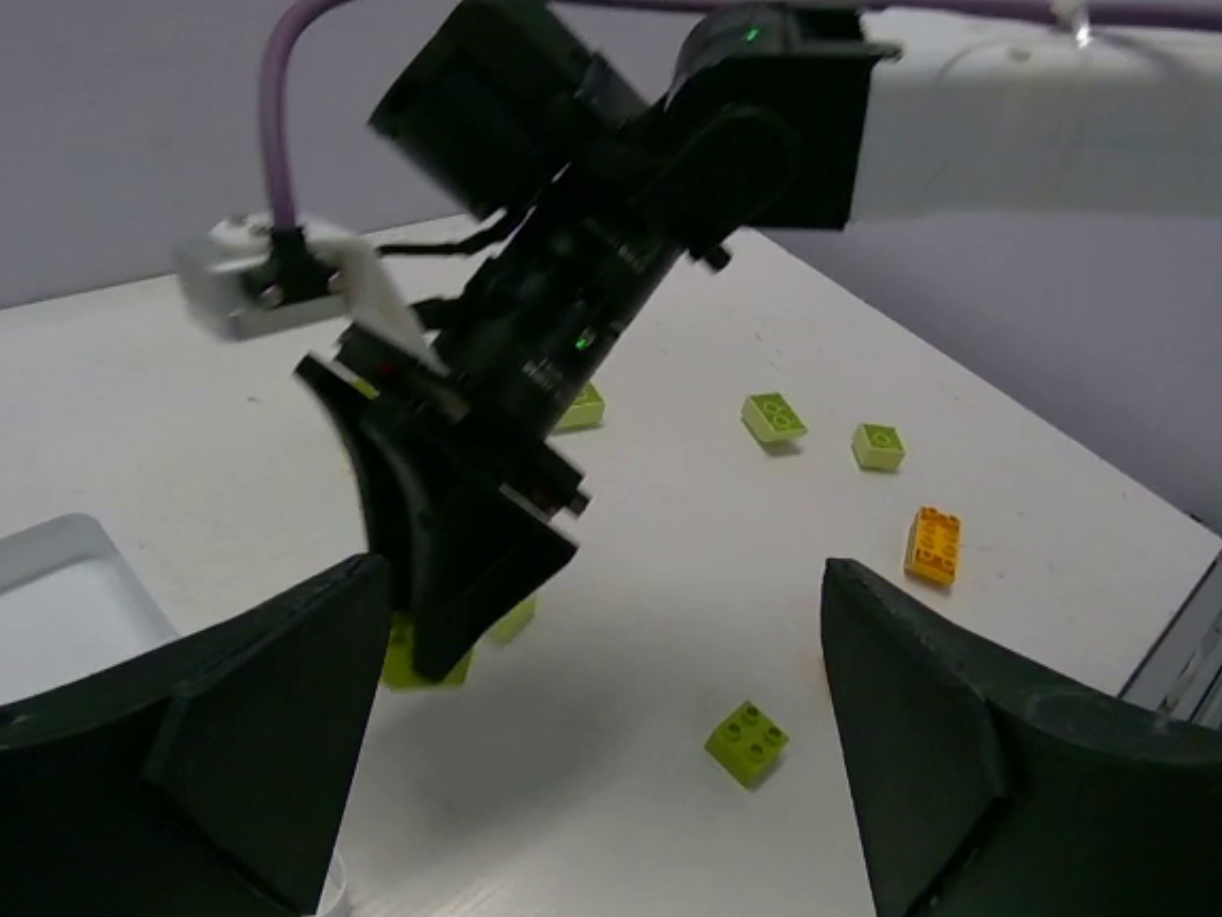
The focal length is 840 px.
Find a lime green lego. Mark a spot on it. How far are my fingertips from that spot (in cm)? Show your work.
Where the fingertips would meet: pixel (601, 575), depth ≈ 14.9 cm
Lime green lego: pixel (743, 744), depth ≈ 45.2 cm
Ahead = object depth − fingertip depth = 45.2 − 14.9 = 30.3 cm
Right of the fingertips ≈ 6.6 cm
Down from the fingertips ≈ 12.6 cm
Straight-line distance = √(ahead² + right² + down²) = √(30.3² + 6.6² + 12.6²) = 33.5 cm
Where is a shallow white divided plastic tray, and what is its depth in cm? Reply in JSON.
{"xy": [60, 610], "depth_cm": 44.0}
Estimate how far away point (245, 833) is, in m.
0.095
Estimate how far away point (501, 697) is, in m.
0.461
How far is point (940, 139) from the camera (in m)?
0.268
